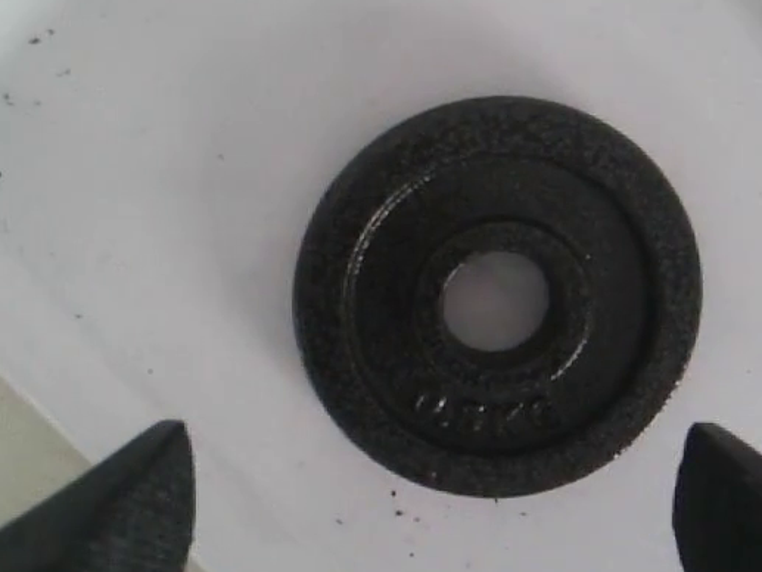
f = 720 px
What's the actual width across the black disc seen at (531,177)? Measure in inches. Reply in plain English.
The black disc seen at (531,177) is approximately 3 in in width.
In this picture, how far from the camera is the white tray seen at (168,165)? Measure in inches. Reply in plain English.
Measured from the camera, the white tray seen at (168,165) is 6 in away.
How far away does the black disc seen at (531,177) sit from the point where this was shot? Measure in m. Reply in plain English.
Along the camera's viewing axis, the black disc seen at (531,177) is 0.15 m out.
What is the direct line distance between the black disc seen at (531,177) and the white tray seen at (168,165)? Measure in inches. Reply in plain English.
The estimated distance from the white tray seen at (168,165) to the black disc seen at (531,177) is 3 in.
